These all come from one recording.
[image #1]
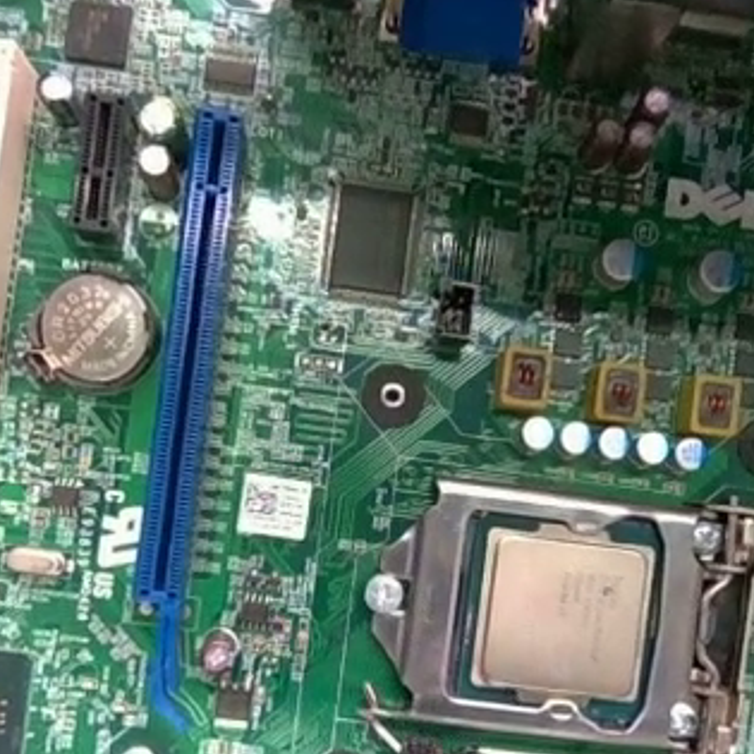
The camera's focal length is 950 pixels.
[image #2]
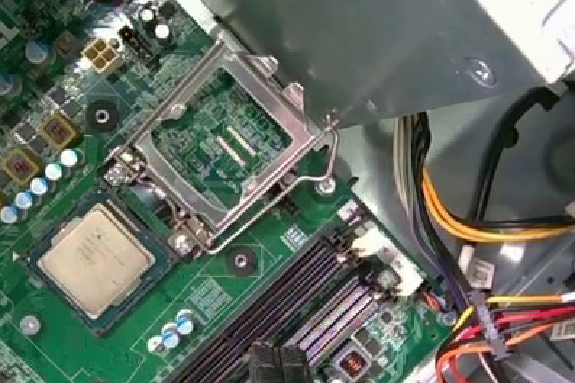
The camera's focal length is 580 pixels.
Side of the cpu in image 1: right.
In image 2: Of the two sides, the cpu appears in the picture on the left.
